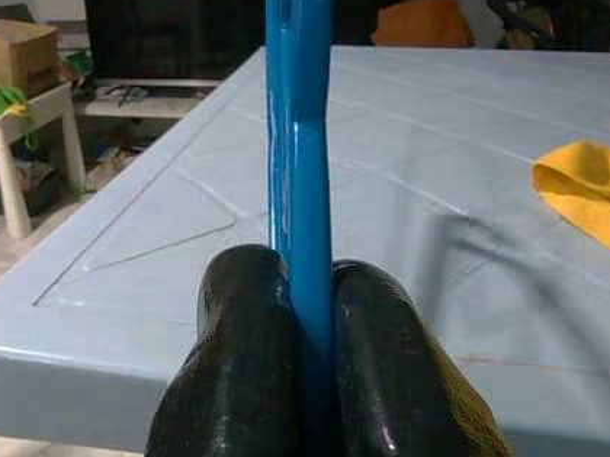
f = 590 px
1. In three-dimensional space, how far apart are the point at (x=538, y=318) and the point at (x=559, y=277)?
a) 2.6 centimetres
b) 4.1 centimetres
b
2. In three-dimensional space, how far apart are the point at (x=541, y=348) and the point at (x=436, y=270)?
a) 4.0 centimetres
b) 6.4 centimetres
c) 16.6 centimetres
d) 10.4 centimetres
b
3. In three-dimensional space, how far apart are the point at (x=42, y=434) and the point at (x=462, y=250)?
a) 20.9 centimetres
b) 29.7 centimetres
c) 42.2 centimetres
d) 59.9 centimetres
a
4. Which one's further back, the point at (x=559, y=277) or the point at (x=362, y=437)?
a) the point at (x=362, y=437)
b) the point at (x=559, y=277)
b
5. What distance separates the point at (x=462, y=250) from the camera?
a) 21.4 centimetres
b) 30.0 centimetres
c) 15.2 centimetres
b
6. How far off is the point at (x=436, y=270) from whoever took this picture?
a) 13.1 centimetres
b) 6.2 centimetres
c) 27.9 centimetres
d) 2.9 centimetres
c
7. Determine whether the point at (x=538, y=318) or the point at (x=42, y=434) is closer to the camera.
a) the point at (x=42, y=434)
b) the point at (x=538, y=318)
a
